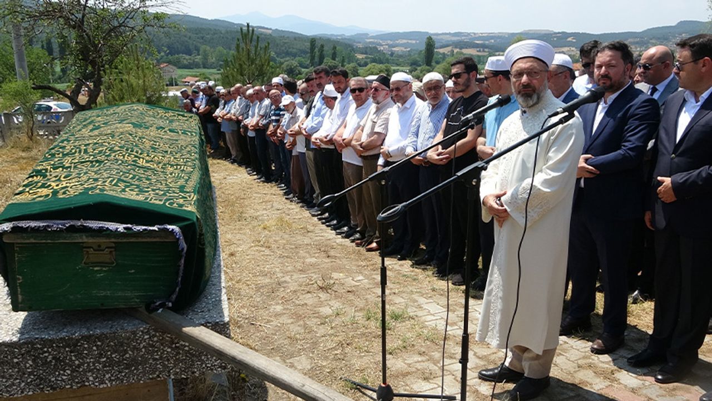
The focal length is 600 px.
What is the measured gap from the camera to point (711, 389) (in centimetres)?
348

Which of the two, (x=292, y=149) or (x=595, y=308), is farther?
(x=292, y=149)

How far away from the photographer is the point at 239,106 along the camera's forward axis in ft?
44.2

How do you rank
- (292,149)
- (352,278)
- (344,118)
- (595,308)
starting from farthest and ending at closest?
(292,149), (344,118), (352,278), (595,308)

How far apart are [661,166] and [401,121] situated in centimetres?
317

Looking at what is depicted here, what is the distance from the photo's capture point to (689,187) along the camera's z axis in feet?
11.3

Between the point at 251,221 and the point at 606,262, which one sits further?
the point at 251,221

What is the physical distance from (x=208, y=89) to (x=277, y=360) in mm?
13078

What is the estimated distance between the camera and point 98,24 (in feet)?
47.5

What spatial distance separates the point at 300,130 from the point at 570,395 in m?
6.51

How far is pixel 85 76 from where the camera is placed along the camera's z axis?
15445mm

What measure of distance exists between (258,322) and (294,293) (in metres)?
0.70

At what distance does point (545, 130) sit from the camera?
8.69ft

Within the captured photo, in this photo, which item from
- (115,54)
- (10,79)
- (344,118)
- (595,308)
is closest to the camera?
(595,308)

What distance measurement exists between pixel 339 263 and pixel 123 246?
365cm

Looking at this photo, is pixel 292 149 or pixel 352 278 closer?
pixel 352 278

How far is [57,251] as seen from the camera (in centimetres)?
290

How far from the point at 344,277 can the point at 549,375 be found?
2.61 meters

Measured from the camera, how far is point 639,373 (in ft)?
12.3

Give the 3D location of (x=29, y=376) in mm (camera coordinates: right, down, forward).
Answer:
(-1588, 853, 2926)

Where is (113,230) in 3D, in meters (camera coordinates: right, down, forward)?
(-1.16, 0.14, 2.88)

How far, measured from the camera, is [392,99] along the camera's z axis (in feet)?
23.1

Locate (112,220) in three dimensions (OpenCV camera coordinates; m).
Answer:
(-1.19, 0.10, 2.95)
